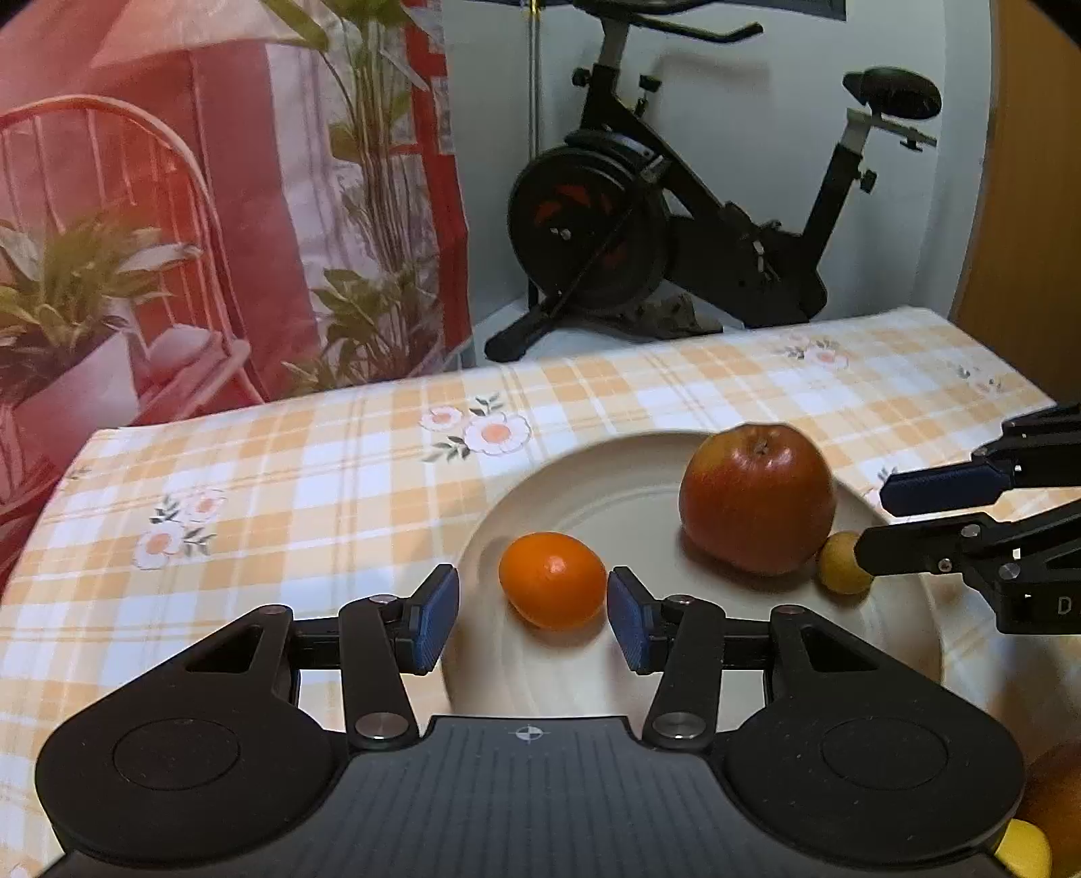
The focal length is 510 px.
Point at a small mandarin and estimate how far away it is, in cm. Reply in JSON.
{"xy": [553, 577], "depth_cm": 17.0}
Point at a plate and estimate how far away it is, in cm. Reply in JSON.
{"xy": [613, 495], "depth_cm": 23.3}
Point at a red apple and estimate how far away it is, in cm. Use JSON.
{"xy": [756, 492], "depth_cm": 17.6}
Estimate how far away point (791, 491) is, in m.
0.173
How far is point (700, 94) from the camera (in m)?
1.030
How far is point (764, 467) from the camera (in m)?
0.177
